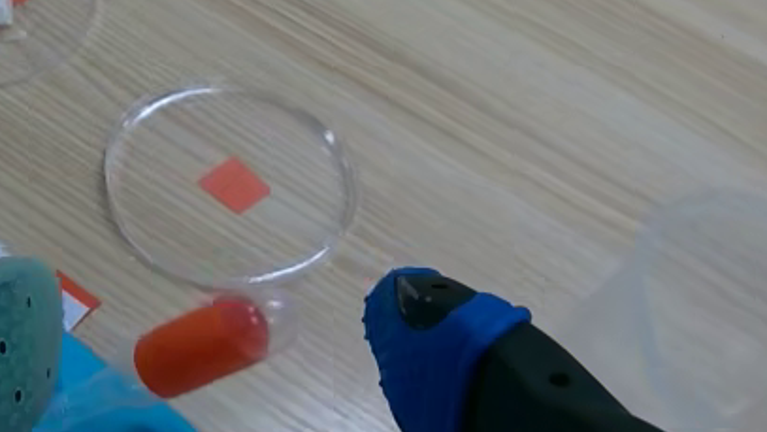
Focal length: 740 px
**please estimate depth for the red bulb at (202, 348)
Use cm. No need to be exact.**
12

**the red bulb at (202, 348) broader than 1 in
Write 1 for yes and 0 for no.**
0

